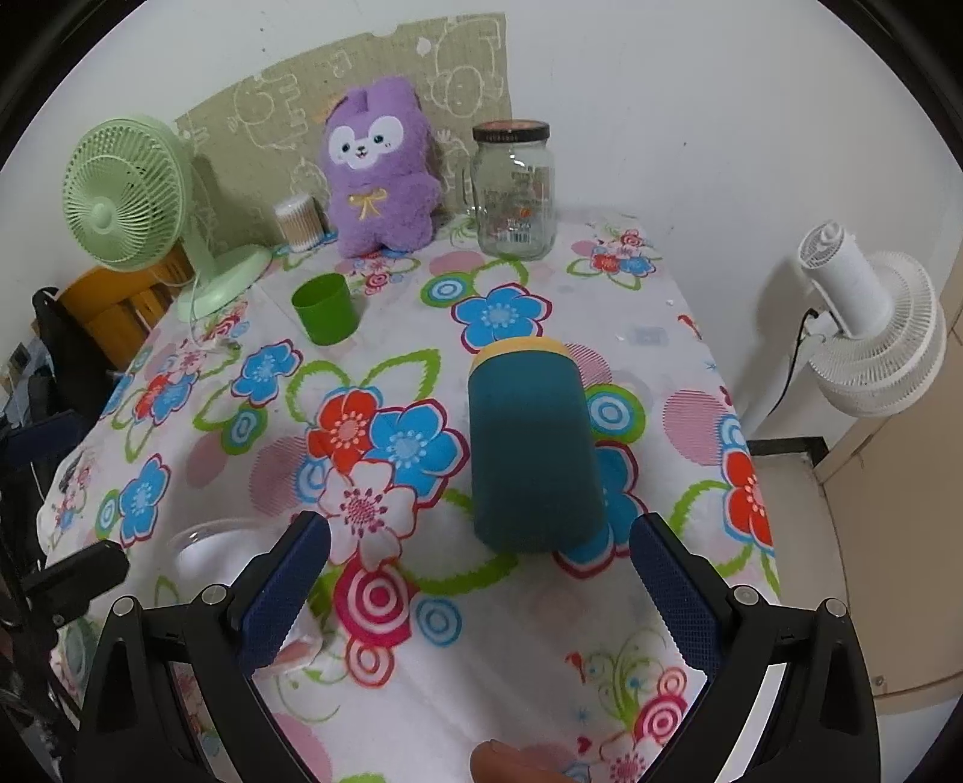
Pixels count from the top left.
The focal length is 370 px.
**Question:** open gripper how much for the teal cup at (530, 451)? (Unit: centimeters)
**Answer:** 6.3cm

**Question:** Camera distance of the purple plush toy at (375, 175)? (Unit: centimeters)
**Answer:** Looks like 32.9cm.

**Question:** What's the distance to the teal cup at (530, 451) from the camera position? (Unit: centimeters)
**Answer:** About 16.9cm from the camera.

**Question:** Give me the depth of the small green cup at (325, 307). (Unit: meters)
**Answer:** Estimated at 0.281m.

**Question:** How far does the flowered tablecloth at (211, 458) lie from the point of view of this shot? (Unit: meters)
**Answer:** It's 0.246m away.

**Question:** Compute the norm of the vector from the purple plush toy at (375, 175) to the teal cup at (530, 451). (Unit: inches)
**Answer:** Around 13.5in.

